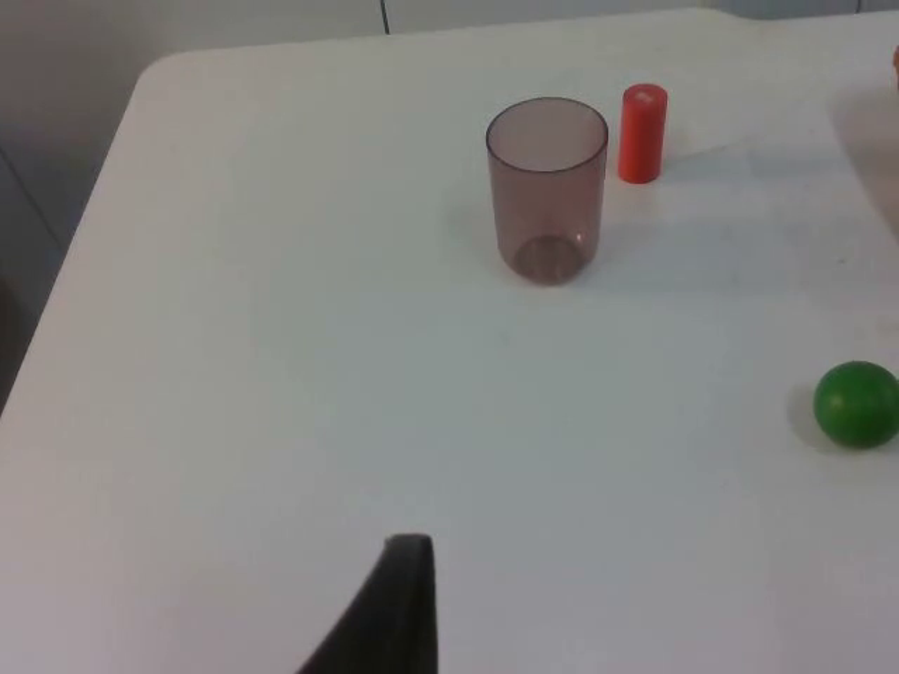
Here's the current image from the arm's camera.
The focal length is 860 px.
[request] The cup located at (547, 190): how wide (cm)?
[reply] It measures about 6.4 centimetres.
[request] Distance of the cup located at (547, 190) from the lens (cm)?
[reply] Roughly 48.1 centimetres from the viewpoint.
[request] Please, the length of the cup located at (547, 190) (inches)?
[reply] 4.4 inches.
